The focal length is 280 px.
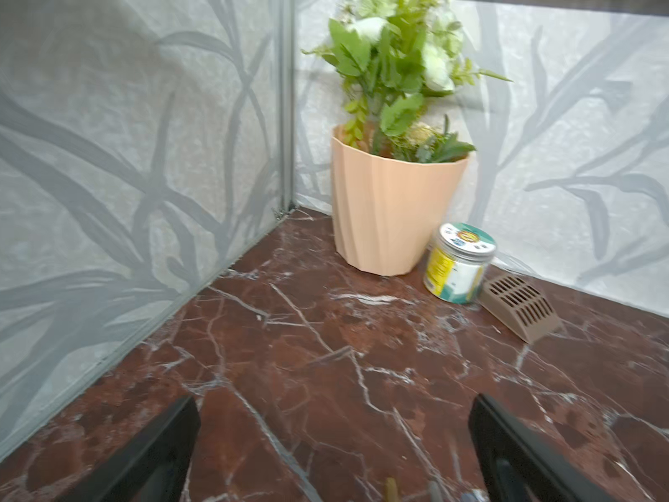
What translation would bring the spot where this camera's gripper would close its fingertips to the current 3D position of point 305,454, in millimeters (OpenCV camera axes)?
(-26, 121, 157)

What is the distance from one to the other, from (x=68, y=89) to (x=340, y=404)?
0.383 metres

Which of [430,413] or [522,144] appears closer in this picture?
[430,413]

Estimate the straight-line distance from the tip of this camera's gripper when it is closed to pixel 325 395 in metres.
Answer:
0.221

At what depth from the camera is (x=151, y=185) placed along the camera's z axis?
354mm

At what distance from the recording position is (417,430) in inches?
10.93

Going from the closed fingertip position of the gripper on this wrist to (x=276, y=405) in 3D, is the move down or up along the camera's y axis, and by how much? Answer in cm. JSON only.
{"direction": "down", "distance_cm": 9.5}

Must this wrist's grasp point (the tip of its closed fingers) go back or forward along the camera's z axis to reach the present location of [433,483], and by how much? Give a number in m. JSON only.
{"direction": "forward", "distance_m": 0.149}

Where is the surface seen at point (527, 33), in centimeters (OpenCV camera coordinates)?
(27.0, -28.6, 39.4)

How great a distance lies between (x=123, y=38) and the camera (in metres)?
0.284

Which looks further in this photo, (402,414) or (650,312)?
(650,312)

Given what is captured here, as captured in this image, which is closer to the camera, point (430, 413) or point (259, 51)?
point (430, 413)

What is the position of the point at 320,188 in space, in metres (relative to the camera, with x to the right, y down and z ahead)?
(-0.031, -0.127, 0.615)

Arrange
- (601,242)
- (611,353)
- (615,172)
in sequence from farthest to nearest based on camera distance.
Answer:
(601,242) → (615,172) → (611,353)

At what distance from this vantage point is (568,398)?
1.051ft

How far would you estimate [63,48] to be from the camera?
246 millimetres

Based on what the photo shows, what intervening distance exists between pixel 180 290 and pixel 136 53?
0.298 meters

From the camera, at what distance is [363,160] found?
0.350 m

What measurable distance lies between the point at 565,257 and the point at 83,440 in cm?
69.5

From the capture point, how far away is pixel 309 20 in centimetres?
48.3

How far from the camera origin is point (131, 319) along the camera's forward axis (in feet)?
1.246

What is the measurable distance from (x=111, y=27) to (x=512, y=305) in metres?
0.559

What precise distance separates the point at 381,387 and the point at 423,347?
81 mm

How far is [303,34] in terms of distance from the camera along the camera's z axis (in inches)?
19.54

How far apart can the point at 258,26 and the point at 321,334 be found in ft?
1.474

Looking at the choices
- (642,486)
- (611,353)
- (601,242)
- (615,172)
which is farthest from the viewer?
(601,242)

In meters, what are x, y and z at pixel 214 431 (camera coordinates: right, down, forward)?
(-0.112, 0.156, 0.260)
